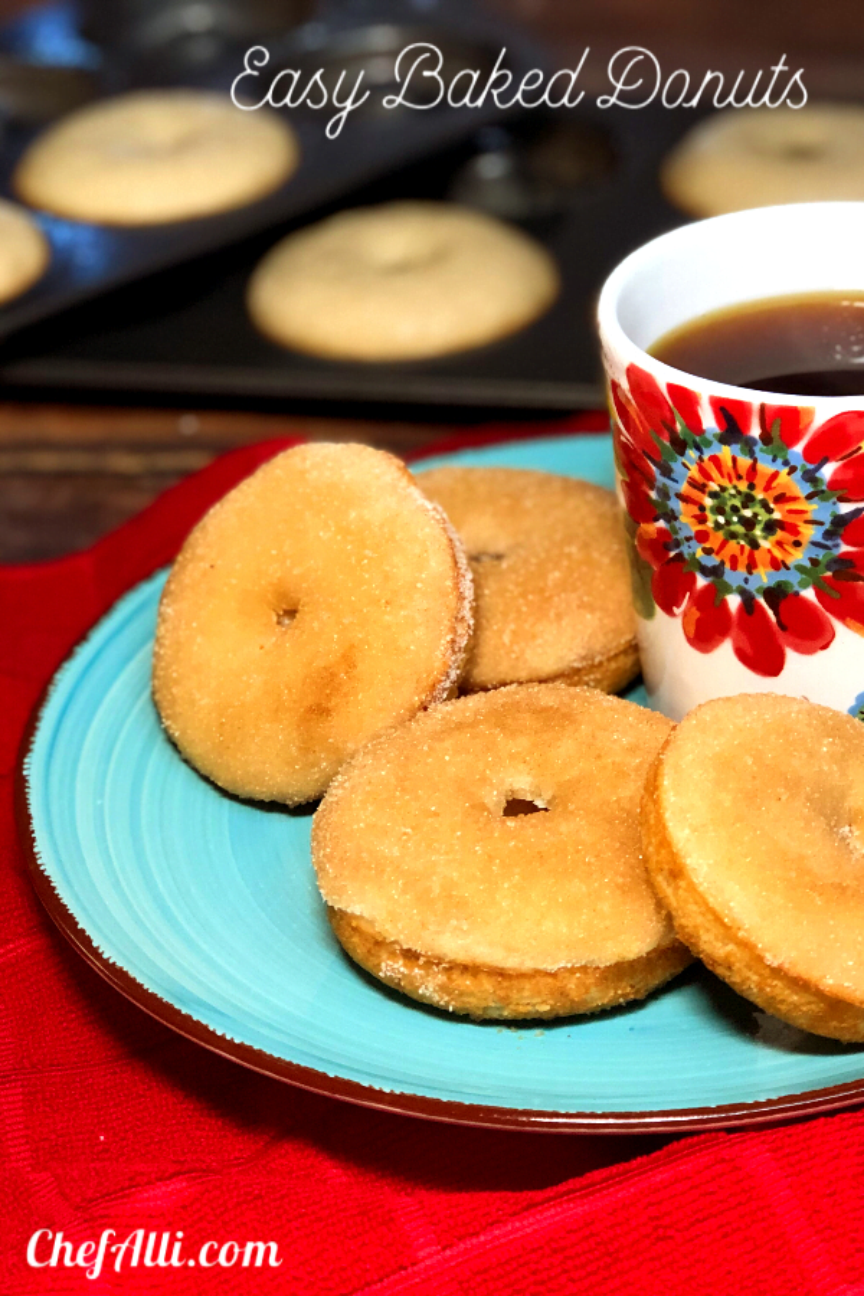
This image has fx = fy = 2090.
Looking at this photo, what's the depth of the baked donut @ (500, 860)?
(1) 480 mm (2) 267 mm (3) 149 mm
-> (1)
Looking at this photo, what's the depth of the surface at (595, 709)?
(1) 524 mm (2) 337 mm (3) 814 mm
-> (1)
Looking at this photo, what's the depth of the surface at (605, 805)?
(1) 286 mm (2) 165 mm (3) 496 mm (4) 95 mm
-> (3)
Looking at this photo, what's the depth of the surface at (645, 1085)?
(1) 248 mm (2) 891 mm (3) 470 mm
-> (3)
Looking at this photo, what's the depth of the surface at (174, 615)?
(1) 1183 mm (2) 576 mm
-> (2)
